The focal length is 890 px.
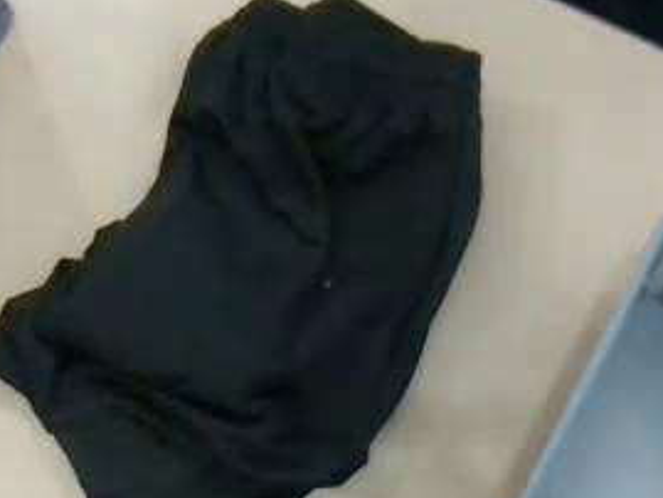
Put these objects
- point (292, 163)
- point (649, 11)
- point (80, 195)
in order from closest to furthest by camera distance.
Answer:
point (292, 163), point (80, 195), point (649, 11)

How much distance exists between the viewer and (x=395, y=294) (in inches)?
19.90

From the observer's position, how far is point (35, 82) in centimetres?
60.2

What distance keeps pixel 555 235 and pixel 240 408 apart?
8.40 inches

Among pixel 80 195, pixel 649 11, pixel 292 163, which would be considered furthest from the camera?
pixel 649 11

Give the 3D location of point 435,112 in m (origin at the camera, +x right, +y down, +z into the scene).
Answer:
(0.059, -0.079, 0.508)

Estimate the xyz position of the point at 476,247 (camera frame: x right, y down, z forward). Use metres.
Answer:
(0.087, -0.002, 0.534)

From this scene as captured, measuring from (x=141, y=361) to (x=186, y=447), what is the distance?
5.6 centimetres

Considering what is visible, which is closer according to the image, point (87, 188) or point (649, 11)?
point (87, 188)

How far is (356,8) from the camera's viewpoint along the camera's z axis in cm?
52.6

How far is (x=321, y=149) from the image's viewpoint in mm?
523

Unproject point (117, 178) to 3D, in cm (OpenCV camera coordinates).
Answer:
(-13.8, -4.8, 57.3)

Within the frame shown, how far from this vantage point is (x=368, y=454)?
19.88 inches

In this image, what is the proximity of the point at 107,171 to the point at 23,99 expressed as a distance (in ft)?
0.296

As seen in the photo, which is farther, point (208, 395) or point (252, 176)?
point (252, 176)

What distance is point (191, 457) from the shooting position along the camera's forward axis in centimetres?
49.8

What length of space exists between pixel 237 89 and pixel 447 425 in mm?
231

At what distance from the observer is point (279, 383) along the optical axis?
1.607 feet

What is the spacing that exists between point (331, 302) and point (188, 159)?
125mm

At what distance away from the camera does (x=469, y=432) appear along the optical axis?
0.504 meters

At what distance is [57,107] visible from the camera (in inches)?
23.36

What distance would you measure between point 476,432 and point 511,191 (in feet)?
0.485

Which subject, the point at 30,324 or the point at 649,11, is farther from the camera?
the point at 649,11
